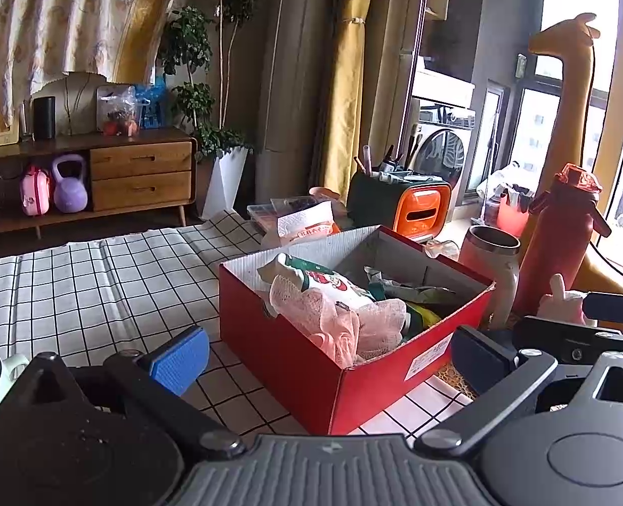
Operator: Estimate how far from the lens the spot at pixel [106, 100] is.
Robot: 147.3 centimeters
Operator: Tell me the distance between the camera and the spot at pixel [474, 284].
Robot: 47.0 centimeters
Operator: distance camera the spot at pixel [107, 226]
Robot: 170.9 centimeters
